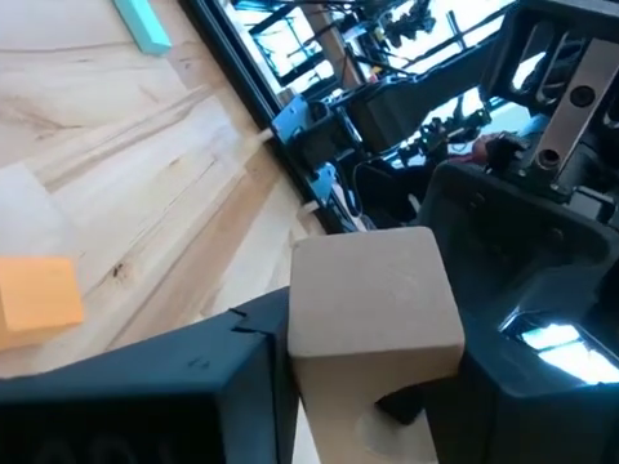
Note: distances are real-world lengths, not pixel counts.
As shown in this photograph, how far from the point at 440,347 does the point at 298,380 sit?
25 millimetres

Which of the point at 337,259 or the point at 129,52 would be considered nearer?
the point at 337,259

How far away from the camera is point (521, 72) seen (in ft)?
0.425

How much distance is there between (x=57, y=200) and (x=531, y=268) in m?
0.226

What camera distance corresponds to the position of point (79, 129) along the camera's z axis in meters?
0.256

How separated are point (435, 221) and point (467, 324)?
75mm

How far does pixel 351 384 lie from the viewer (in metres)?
0.077

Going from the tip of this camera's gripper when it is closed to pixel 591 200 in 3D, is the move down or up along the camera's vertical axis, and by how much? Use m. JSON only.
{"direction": "up", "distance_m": 0.030}

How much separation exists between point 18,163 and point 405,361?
0.222m

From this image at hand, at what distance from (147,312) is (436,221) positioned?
175 mm

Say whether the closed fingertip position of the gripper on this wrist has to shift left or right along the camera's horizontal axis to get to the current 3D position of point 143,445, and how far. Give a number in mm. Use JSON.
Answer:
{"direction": "left", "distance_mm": 27}

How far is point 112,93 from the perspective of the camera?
0.300 meters

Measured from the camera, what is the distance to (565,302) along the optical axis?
0.451ft

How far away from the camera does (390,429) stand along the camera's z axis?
8.9 cm

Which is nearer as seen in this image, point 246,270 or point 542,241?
point 542,241

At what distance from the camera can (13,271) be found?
0.514 ft

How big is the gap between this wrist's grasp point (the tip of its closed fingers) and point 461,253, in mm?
56

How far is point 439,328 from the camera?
7.2 centimetres

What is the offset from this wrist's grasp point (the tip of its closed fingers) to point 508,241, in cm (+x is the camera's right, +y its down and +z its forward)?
(5.4, -1.7, 2.9)

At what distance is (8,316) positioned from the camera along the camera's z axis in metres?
0.148

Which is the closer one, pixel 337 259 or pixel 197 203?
pixel 337 259

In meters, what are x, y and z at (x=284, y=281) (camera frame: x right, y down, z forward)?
(-0.024, 0.048, 0.406)

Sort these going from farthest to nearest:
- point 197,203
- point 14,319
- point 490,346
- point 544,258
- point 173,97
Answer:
point 173,97 → point 197,203 → point 14,319 → point 544,258 → point 490,346

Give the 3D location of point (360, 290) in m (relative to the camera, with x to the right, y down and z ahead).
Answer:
(0.010, 0.011, 0.081)

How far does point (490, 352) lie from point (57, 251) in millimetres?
210

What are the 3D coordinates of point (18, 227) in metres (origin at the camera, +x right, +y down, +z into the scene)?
(-0.136, -0.002, 0.197)

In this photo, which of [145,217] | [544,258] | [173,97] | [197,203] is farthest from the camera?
[173,97]
